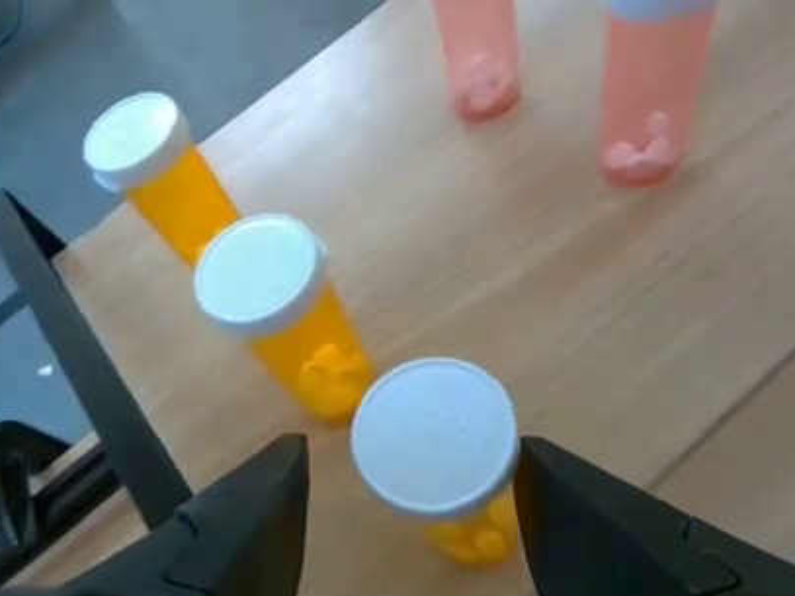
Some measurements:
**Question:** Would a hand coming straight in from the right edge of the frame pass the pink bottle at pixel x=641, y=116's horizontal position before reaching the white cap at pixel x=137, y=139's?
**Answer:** yes

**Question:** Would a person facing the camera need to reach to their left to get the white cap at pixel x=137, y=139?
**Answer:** no

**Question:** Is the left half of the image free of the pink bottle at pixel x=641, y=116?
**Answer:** yes

